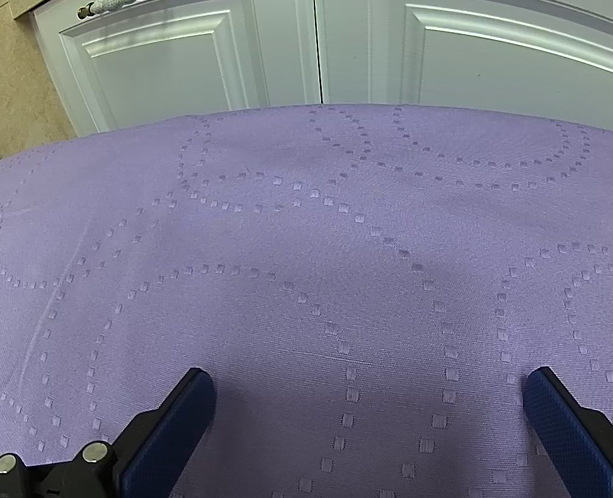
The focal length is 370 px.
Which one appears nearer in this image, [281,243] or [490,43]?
[281,243]

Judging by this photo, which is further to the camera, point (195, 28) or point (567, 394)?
point (195, 28)

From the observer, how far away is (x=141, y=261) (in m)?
0.146

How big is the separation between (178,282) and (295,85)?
26.2 cm

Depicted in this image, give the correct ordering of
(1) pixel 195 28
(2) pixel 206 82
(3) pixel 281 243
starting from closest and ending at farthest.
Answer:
1. (3) pixel 281 243
2. (1) pixel 195 28
3. (2) pixel 206 82

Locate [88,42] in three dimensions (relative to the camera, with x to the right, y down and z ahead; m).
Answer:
(-0.274, -0.246, 0.343)

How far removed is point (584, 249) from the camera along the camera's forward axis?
11.9 centimetres

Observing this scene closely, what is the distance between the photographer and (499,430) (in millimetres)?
88

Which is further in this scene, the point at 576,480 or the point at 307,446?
the point at 307,446

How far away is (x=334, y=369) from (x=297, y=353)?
0.043 feet

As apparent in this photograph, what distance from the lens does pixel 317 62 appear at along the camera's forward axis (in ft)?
1.038

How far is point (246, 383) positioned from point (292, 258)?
49 mm

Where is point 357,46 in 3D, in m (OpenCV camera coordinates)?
(0.039, -0.182, 0.296)

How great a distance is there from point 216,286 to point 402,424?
8.0cm

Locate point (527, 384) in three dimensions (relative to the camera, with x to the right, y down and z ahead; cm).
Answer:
(6.4, 4.0, 9.1)

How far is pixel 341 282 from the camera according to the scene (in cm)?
12.8

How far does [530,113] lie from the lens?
284 millimetres

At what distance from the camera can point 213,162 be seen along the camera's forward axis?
0.588 ft

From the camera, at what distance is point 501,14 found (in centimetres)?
23.2

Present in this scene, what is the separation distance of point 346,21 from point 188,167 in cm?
20.4

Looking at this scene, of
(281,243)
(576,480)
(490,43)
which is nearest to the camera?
(576,480)

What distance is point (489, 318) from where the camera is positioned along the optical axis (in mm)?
111

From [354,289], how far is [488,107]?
10.66 inches
